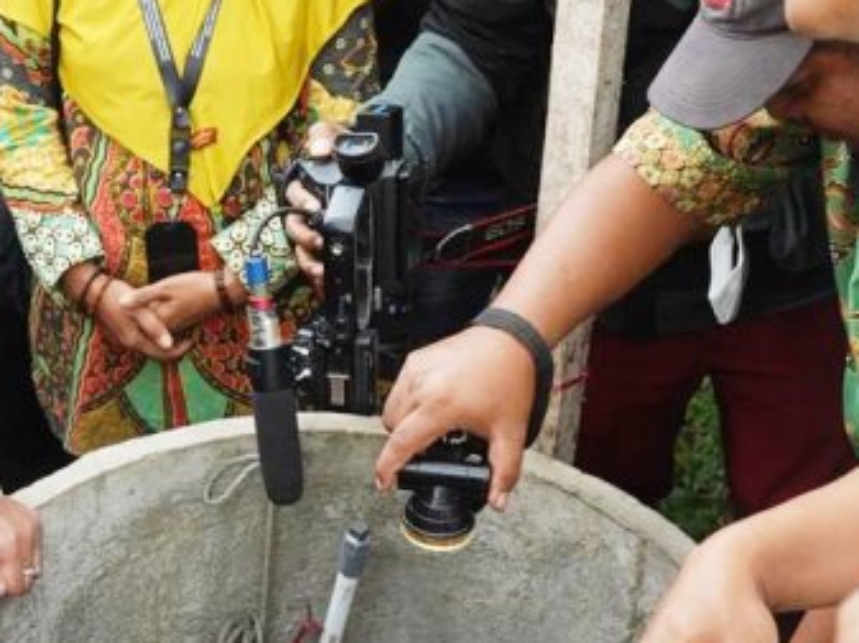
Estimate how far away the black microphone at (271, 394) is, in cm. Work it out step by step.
Opposite edges: (261, 253), (282, 506)
Real span parallel to the image plane ≈ 35.8 cm
Span in the image = √((282 - 261)² + (506 - 253)²) = 254 px
Focal length ≈ 1520 px
Distance = focal length · real span / span in the image = 1520 · 35.8 / 254 = 214.2 cm
